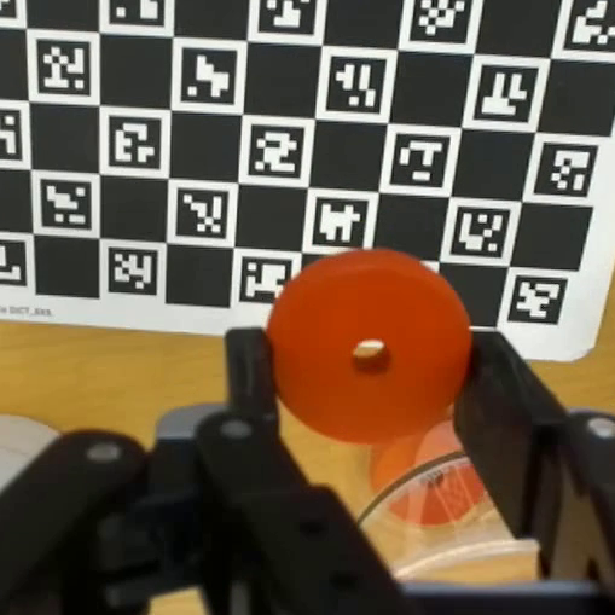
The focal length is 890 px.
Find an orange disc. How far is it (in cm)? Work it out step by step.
Location: (366, 323)
Edges: (356, 251), (385, 440)
Size in pixels = √((385 − 356)² + (440 − 251)²) = 191 px
Physical size ≈ 3.6 cm
Depth = focal length × physical size ÷ size in pixels = 890 × 3.6 ÷ 191 = 16.8 cm
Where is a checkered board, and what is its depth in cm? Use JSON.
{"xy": [23, 71], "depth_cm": 24.5}
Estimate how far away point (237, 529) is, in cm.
10.1
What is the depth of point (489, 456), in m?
0.150
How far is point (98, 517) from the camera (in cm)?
10.7
